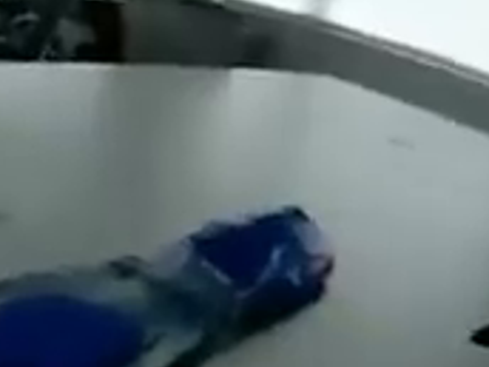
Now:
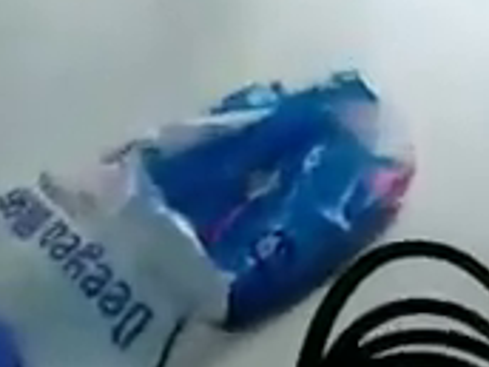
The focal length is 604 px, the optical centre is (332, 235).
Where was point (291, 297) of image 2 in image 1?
[277, 314]
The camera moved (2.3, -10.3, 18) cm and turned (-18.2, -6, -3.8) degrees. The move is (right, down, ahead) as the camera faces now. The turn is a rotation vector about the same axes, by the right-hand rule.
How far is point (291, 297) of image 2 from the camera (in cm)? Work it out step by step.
Same point in image 1: (277, 314)
Lens distortion: small
Without the rotation = (277, 314) rotated by (18.2, 6, 3.8) degrees = (342, 119)
Parallax in y = 119 - 297 = -178 px
Pixels from centre = 119 - 235 = -116 px
Depth = (focal length × move down - pixels from centre × move ahead) / parallax = (604 × (-10.3) - (-116) × 18) / (-178) = (-6221.2 - (-2088)) / (-178) = -4133.2 / (-178) = 23.2 cm
